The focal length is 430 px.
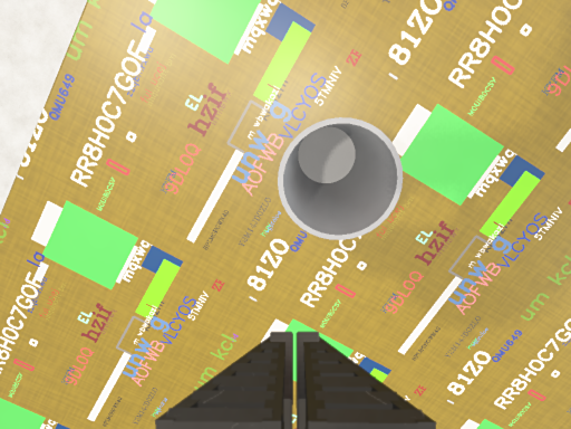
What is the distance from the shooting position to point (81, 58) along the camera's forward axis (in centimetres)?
30.3

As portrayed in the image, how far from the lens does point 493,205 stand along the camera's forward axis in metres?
0.334

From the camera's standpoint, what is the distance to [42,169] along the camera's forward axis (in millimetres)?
327

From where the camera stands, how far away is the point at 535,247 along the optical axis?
0.344 metres

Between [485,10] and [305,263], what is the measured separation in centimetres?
22.2

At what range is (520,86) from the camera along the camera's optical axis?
1.009 ft

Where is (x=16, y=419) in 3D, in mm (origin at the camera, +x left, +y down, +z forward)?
(248, 189, 397)

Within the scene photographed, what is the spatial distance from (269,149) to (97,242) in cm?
15.7

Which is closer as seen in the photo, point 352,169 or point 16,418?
point 352,169

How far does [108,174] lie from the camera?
0.328 metres

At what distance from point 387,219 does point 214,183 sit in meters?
0.137

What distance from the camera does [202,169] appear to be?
1.070 feet

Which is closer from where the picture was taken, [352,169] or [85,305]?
[352,169]

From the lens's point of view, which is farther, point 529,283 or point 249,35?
point 529,283

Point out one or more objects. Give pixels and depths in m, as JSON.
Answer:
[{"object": "cup", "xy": [340, 178], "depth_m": 0.324}]

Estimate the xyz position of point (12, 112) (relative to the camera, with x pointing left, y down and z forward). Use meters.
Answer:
(0.639, -0.239, 1.008)

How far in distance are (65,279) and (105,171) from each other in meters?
0.101

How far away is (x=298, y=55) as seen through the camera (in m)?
0.302
